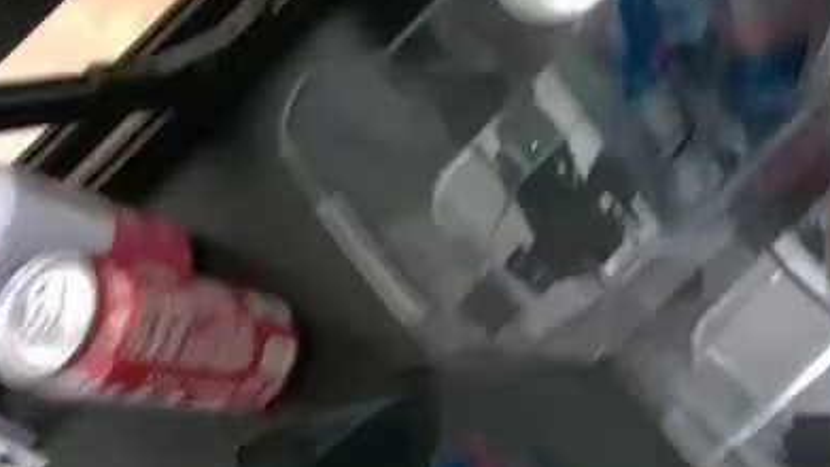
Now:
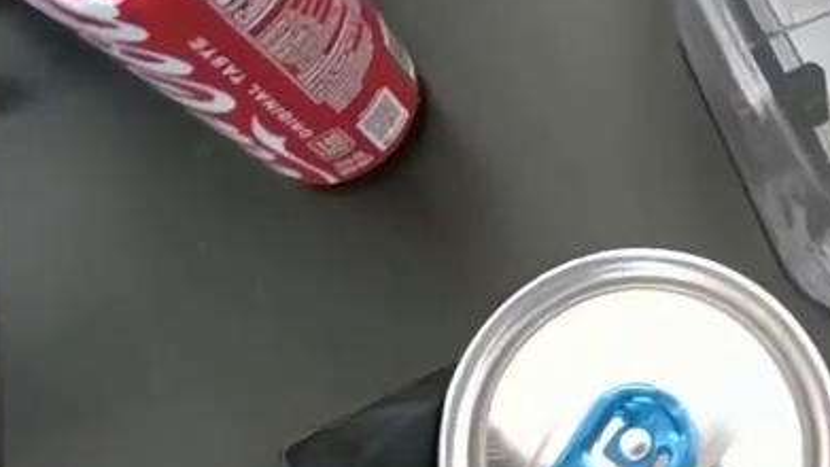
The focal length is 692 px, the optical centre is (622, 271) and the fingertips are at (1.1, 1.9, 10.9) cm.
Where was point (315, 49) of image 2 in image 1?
[214, 347]
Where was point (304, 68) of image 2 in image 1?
[213, 359]
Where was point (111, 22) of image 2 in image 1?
[102, 389]
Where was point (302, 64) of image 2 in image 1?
[210, 358]
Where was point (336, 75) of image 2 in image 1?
[234, 351]
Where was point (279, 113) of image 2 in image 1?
[211, 386]
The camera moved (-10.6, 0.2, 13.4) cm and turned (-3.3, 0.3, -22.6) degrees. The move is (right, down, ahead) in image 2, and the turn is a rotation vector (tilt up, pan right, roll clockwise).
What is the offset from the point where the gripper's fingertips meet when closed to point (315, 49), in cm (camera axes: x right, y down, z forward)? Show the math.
Match in image 1: (214, 347)
Lens distortion: small
Without the rotation = (214, 347) rotated by (3.3, -0.3, 22.6) degrees = (218, 144)
Parallax in x = 218 - 315 = -97 px
Pixels from centre = 218 - 622 = -404 px
Depth = (focal length * move right - pixels from centre * move ahead) / parallax = (692 * (-10.6) - (-404) * 13.4) / (-97) = (-7335.2 - (-5413.6)) / (-97) = -1921.6 / (-97) = 19.8 cm
Right of the camera = (x - centre x) * depth / focal length = (315 - 622) * 19.8 / 692 = -8.8 cm
Down from the camera = (y - centre y) * depth / focal length = (49 - 271) * 19.8 / 692 = -6.4 cm
Offset = (right, down, depth) - fingertips = (-8.8, -6.4, 19.8) - (1.1, 1.9, 10.9) = (-9.9, -8.3, 8.9) cm
Between the fingers? no
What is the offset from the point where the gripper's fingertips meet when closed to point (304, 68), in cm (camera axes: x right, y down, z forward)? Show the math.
Match in image 1: (213, 359)
Lens distortion: small
Without the rotation = (213, 359) rotated by (3.3, -0.3, 22.6) degrees = (213, 155)
Parallax in x = 213 - 304 = -91 px
Pixels from centre = 213 - 622 = -409 px
Depth = (focal length * move right - pixels from centre * move ahead) / parallax = (692 * (-10.6) - (-409) * 13.4) / (-91) = (-7335.2 - (-5480.6)) / (-91) = -1854.6 / (-91) = 20.4 cm
Right of the camera = (x - centre x) * depth / focal length = (304 - 622) * 20.4 / 692 = -9.4 cm
Down from the camera = (y - centre y) * depth / focal length = (68 - 271) * 20.4 / 692 = -6.0 cm
Offset = (right, down, depth) - fingertips = (-9.4, -6.0, 20.4) - (1.1, 1.9, 10.9) = (-10.5, -7.9, 9.5) cm
Between the fingers? no
